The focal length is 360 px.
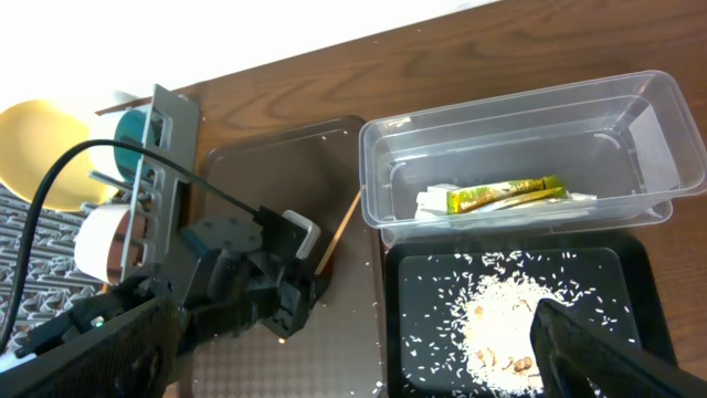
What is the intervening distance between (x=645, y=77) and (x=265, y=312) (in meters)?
0.453

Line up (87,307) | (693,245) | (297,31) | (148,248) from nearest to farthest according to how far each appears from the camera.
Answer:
(87,307) < (693,245) < (148,248) < (297,31)

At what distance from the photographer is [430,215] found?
452 millimetres

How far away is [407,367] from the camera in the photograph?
1.369 feet

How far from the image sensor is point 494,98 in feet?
1.319

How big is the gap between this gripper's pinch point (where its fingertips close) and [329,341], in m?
0.390

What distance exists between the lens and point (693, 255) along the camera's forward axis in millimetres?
373

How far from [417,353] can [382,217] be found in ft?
0.539

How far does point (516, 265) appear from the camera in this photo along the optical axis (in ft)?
1.374

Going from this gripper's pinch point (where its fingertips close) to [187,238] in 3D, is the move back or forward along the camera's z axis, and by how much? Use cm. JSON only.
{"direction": "forward", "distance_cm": 18.3}

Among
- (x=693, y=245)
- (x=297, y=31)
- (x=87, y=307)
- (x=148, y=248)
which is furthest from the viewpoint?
(x=297, y=31)

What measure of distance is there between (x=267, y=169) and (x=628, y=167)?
48.5 cm

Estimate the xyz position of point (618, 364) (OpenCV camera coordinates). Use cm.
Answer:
(4.9, 3.1, 6.5)

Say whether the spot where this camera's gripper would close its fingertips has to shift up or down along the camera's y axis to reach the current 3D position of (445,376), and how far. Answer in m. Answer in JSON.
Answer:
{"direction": "down", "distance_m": 0.167}

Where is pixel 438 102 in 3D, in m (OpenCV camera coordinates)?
(0.129, -0.139, 0.525)

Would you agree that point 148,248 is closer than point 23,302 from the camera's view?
Yes

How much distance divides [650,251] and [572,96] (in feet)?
0.617

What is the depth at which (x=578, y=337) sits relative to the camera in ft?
0.251

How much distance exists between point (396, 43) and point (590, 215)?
383mm

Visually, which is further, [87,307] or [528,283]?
[528,283]

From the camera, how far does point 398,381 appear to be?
0.414 metres

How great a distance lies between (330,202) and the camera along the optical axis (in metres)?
0.521

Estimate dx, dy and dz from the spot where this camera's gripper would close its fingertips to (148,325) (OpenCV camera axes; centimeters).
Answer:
(-4.7, -0.5, -1.2)

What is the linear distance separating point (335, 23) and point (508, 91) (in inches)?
11.56

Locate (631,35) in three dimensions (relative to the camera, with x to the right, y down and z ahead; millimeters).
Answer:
(375, -215, 473)

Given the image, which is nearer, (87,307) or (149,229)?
(87,307)

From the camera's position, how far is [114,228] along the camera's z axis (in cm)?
47.3
